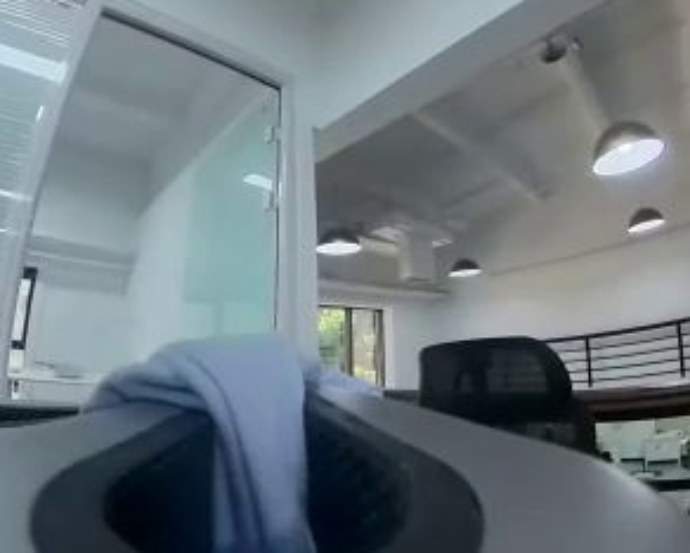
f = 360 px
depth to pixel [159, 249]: 113.6 cm.
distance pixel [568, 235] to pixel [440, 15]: 634.1 cm.
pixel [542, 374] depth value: 74.4 cm.
